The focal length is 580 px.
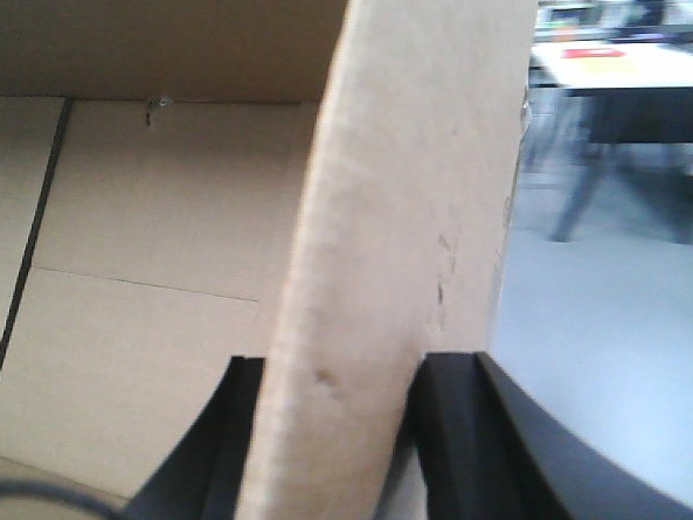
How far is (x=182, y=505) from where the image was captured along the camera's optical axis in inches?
2.95

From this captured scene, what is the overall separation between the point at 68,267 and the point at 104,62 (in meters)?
0.15

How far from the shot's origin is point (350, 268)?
3.29 inches

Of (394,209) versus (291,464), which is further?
(394,209)

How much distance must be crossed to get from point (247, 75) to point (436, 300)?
0.26 meters

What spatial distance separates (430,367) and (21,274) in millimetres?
405

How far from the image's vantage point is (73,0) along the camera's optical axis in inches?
11.20

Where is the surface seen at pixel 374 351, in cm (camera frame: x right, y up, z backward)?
(0.4, -1.4, -9.1)

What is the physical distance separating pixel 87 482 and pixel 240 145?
0.768 ft

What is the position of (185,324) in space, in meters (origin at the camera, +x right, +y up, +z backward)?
(-0.103, -0.041, -0.375)

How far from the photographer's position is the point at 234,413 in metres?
0.09

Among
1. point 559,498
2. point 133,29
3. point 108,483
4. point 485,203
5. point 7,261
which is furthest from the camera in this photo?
point 7,261

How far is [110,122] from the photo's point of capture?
425 mm

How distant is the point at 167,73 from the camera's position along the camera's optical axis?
0.36 meters

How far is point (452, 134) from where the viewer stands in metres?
0.13

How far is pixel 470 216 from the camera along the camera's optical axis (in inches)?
6.53

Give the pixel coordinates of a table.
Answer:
(632, 73)

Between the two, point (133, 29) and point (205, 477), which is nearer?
point (205, 477)
